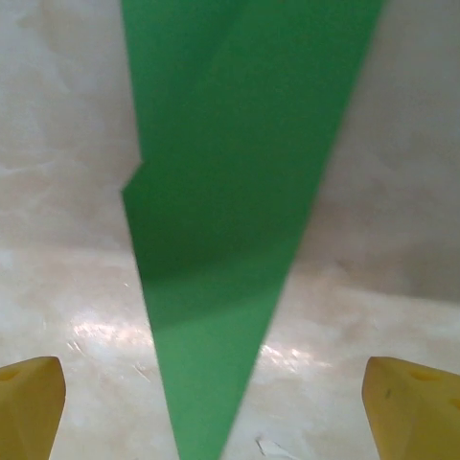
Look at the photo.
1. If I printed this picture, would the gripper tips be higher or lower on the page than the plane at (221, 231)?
lower
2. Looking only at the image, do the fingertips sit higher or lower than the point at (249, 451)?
higher
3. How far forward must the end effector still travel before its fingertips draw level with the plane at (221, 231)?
1.4 in
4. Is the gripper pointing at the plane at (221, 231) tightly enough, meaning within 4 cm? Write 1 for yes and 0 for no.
1
